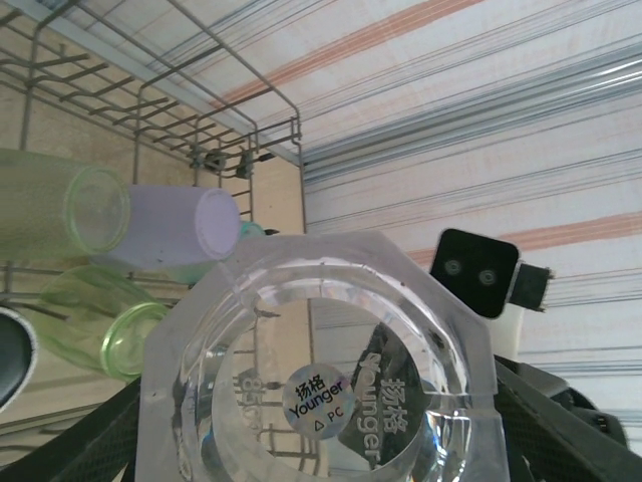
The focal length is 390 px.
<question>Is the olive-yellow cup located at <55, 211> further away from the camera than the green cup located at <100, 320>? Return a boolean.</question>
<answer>false</answer>
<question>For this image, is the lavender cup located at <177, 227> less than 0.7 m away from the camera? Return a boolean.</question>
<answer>true</answer>
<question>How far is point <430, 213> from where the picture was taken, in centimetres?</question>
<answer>approx. 78.3 cm</answer>
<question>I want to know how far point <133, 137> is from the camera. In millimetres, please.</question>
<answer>approx. 476 mm</answer>
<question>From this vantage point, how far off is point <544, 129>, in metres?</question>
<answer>approx. 0.705 m</answer>
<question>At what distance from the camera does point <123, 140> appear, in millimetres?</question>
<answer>approx. 464 mm</answer>
